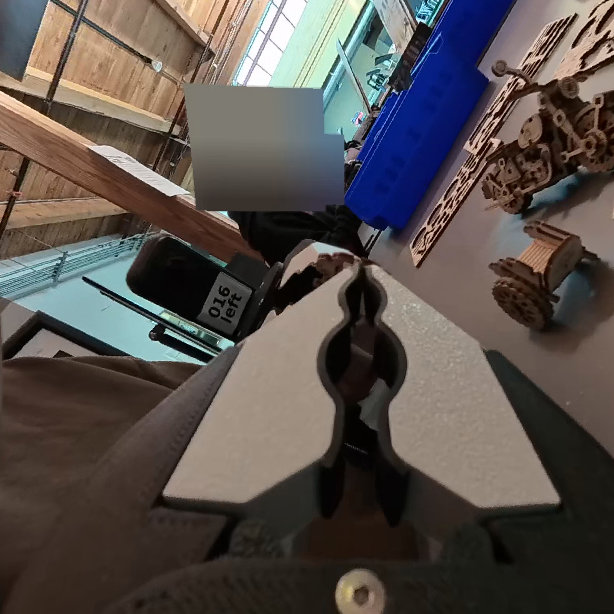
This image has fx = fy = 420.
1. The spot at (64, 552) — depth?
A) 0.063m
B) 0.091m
A) 0.063m
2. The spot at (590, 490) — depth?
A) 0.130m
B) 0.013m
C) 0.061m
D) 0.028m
C) 0.061m
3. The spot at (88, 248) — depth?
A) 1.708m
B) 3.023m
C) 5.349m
C) 5.349m
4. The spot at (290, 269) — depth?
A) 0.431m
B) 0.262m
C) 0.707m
B) 0.262m
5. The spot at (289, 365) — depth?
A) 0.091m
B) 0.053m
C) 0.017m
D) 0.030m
A) 0.091m
